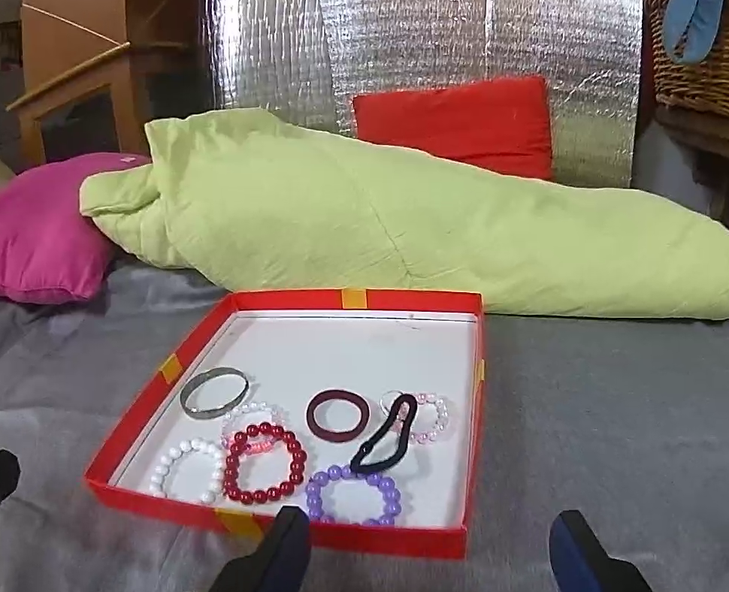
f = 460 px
**Guess how far the green quilt at <419, 240> is from the lens. Answer in centimeters.**
Approximately 47.2 cm

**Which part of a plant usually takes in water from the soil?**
The roots

**Range to the spot at <104, 339>, in centimeters?**
Approximately 52.8 cm

**what depth is the grey bed at <645, 435> at
Answer in centimeters.**
Approximately 28.1 cm

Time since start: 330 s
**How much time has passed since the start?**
330 s

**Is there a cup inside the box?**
No, there is no cup in the box.

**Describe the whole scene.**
An open box with a red rim and a white inside sits on a grey cloth, holding beaded bracelets, a bangle and bands in several colours. Behind it lie a rolled light green quilt, a pink cushion and a red cushion, with a shiny silver sheet further back. Dark gripper fingers show at the bottom edge.

**quick check: the red tray at <369, 539> or the spot at <64, 491> closer to cam?**
The red tray at <369, 539>

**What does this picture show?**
It shows a shallow red-edged box holding bracelets and bands, set on a grey cloth surface with a folded green quilt and cushions behind it.

